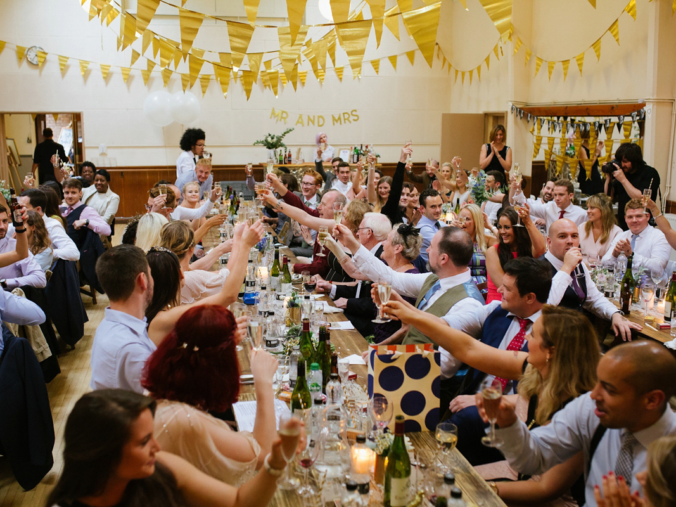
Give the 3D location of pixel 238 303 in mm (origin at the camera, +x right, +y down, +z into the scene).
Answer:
(-562, 284, 3462)

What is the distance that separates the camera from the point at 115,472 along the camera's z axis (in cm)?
137

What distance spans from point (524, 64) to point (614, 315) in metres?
7.73

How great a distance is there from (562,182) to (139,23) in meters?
4.65

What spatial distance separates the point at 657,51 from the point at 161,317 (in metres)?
6.88

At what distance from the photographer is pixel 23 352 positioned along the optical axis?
3.08m

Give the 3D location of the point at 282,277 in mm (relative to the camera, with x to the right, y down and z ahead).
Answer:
(-401, 170, 4410)

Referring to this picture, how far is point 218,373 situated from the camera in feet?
6.09

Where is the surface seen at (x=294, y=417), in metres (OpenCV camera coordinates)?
(-0.11, 0.41, 1.55)

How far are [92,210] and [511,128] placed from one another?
7174mm

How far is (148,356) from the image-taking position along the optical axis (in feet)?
7.49

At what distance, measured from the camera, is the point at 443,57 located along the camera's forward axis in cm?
1298

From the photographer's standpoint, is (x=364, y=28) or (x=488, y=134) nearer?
(x=364, y=28)

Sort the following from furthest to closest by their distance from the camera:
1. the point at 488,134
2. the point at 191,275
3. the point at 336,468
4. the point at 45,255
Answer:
the point at 488,134
the point at 45,255
the point at 191,275
the point at 336,468

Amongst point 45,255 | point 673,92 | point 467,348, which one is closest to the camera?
point 467,348

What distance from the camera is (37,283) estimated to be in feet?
14.1

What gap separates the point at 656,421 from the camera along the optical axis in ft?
5.82

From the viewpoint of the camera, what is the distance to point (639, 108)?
7.64 m

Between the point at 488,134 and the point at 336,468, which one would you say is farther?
the point at 488,134

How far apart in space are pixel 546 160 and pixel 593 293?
6436 millimetres

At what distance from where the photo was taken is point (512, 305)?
2.88 metres

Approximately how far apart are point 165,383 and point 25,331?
8.60ft

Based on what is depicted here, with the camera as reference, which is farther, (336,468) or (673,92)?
(673,92)
